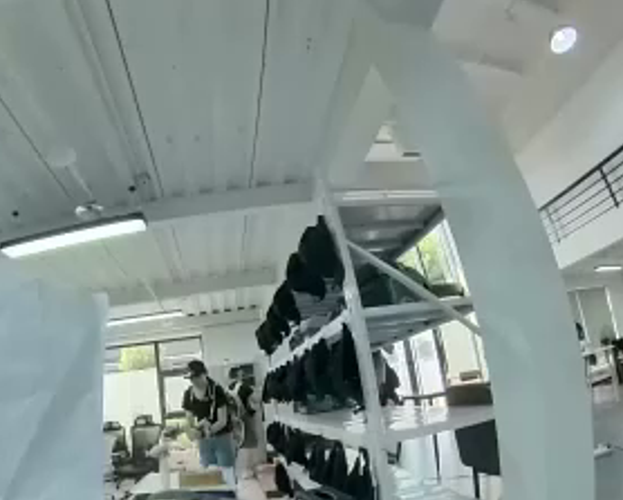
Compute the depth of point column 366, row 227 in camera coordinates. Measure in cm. It's about 158.5 centimeters away.
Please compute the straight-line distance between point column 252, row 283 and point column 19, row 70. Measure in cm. I'd say 354.0 centimeters.
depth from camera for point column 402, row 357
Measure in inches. About 247.1 inches.
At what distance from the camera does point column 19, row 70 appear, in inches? About 49.7 inches.
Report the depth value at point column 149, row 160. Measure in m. About 2.214 meters from the camera.
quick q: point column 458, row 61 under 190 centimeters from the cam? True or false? True.
